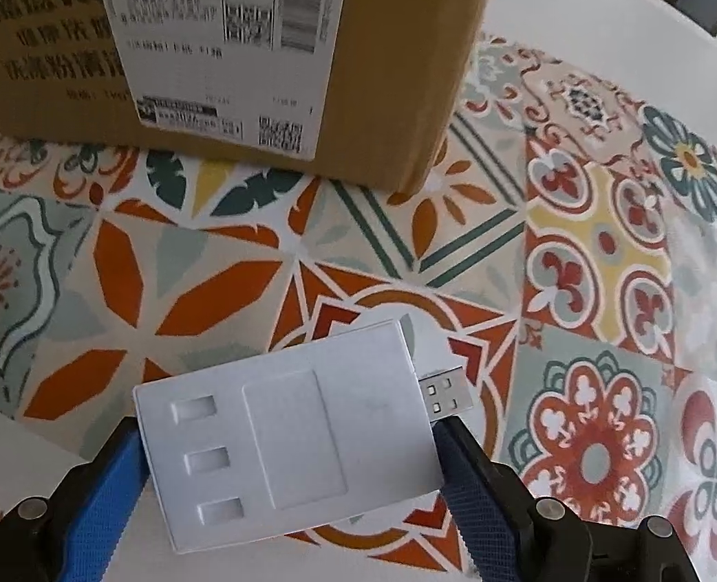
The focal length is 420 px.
- Identify the one closer to the camera: the point at (509, 444) or the point at (194, 471).
= point at (194, 471)
- Identify the one closer to the camera: the point at (146, 35) or the point at (71, 291).
= point at (146, 35)
- Identify the one closer to the camera: the point at (584, 337) or the point at (247, 501).
= point at (247, 501)
- Tell me the distance between the camera and the point at (201, 141). Report lengths in millimetres. Number only.
= 160
- Work out how far the point at (71, 291) is from the point at (194, 471). Report lengths in millimetres. Number only.
= 102
- how far is it the point at (201, 141) to the point at (146, 35)
Report lengths in millimetres. Number only.
= 58
